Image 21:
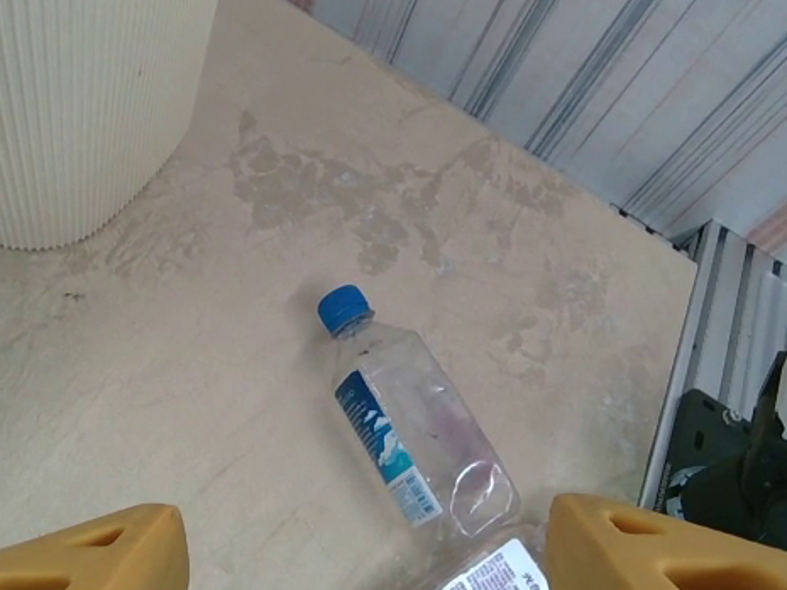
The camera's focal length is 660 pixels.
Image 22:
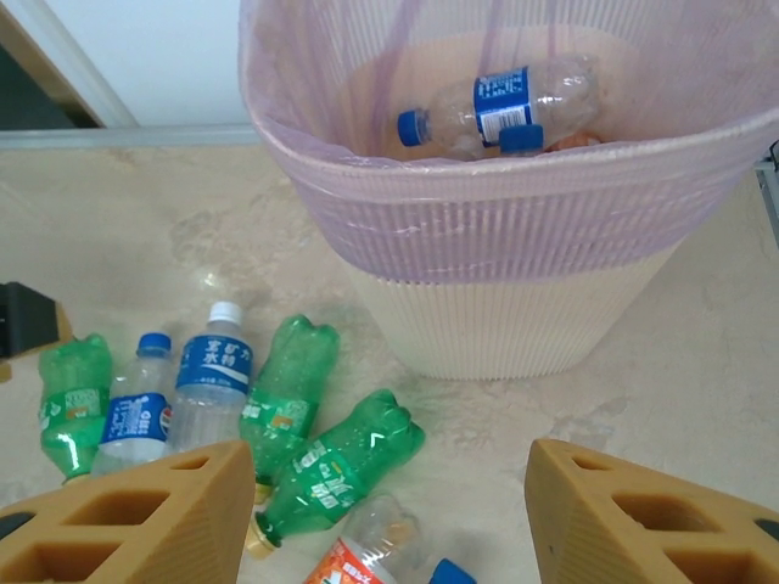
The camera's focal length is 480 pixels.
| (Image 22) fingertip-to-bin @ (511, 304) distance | 206 mm |
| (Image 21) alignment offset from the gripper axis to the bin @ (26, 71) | Left: 148 mm, then up: 29 mm |
